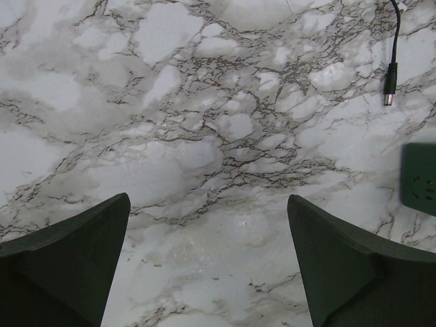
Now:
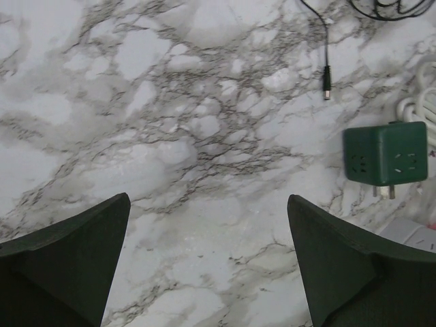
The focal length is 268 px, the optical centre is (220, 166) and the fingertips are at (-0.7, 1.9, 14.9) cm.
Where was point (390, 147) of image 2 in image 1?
out of view
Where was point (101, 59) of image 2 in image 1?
[119, 36]
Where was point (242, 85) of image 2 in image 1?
[284, 79]
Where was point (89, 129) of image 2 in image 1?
[98, 119]
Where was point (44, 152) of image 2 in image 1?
[45, 142]
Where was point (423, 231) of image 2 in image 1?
out of view
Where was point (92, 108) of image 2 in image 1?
[103, 94]
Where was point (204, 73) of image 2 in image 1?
[239, 62]
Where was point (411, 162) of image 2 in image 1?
out of view
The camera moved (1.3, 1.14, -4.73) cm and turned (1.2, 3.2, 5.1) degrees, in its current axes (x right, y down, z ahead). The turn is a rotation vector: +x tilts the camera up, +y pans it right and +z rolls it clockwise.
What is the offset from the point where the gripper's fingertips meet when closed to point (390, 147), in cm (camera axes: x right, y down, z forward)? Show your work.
Same point in image 1: out of view, so can't triangulate
Depth by eye: about 24.5 cm
Right of the camera: about 15.8 cm
Down from the camera: about -1.8 cm
Offset = (right, down, depth) - fingertips = (15.8, -1.8, 24.5) - (-0.7, 1.9, 14.9) = (16.5, -3.7, 9.6) cm
Between the fingers? no
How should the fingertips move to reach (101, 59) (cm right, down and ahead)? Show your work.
Same point in image 1: (119, 36)
Lens distortion: small
Corrected for the turn = (119, 36) rotated by (-1.2, -3.2, -5.1) degrees = (91, 50)
Parallax in x = 91 - 101 = -10 px
Pixels from centre = 91 - 220 = -129 px
Depth = (focal length * move right - pixels from centre * move ahead) / parallax = (268 * 1.3 - (-129) * (-4.73)) / (-10) = (348.4 - 610.17) / (-10) = -261.77 / (-10) = 26.2 cm
Right of the camera: about -11.7 cm
Down from the camera: about -10.6 cm
Offset = (right, down, depth) - fingertips = (-11.7, -10.6, 26.2) - (-0.7, 1.9, 14.9) = (-11.0, -12.5, 11.3) cm
Between the fingers? no
